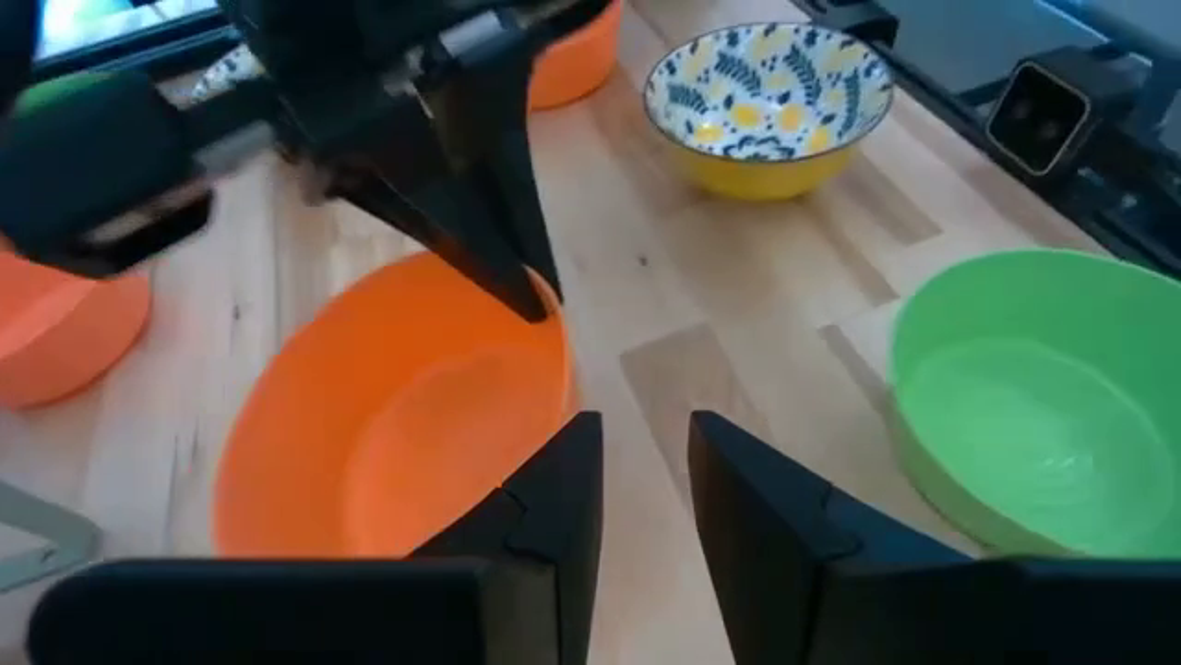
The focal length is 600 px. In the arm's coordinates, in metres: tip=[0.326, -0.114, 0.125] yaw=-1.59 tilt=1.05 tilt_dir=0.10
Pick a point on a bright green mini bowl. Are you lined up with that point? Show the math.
Bright green mini bowl: at (1039, 331)
Spot straight below the gripper: (699, 625)
Offset right in the image ≈ 0.150 m
Offset up in the image ≈ 0.102 m
Image right, in the arm's axes = (cos(yaw), sin(yaw)) = (cos(-1.59), sin(-1.59)) = (-0.019, -1.000)
Image up, in the arm's axes = (-sin(yaw), cos(yaw)) = (1.000, -0.019)
Move = offset right × image right + offset up × image up = 0.150 × (-0.019, -1.000) + 0.102 × (1.000, -0.019) = (0.099, -0.152) m
Target = tip + move = (0.326, -0.114) + (0.099, -0.152) = (0.425, -0.266) m
Length of the move = √(0.099² + (-0.152)²) = 0.181 m
Lined up (within 0.02 m)? 0.181 ≥ 0.02, so no
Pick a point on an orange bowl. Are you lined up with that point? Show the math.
Orange bowl: at (71, 316)
Spot straight below the gripper: (699, 625)
Offset right in the image ≈ -0.290 m
Offset up in the image ≈ 0.137 m
Image right, in the arm's axes = (cos(yaw), sin(yaw)) = (cos(-1.59), sin(-1.59)) = (-0.019, -1.000)
Image up, in the arm's axes = (-sin(yaw), cos(yaw)) = (1.000, -0.019)
Move = offset right × image right + offset up × image up = -0.290 × (-0.019, -1.000) + 0.137 × (1.000, -0.019) = (0.143, 0.287) m
Target = tip + move = (0.326, -0.114) + (0.143, 0.287) = (0.469, 0.173) m
Length of the move = √(0.143² + 0.287²) = 0.321 m
Lined up (within 0.02 m)? 0.321 ≥ 0.02, so no
